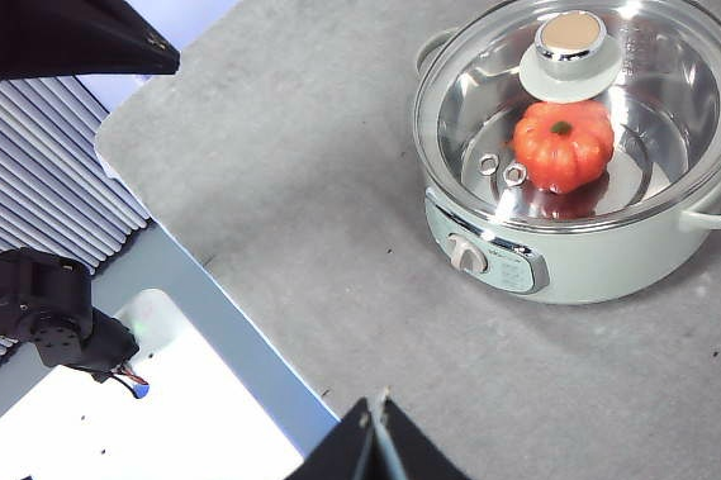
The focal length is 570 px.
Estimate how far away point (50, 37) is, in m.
0.261
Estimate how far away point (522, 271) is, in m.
0.432
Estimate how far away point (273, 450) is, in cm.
54.3
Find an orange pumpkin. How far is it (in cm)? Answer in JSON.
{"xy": [563, 139], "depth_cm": 45.0}
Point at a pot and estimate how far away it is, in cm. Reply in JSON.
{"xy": [594, 243], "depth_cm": 39.2}
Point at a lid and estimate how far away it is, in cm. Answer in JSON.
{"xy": [673, 79], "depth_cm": 45.5}
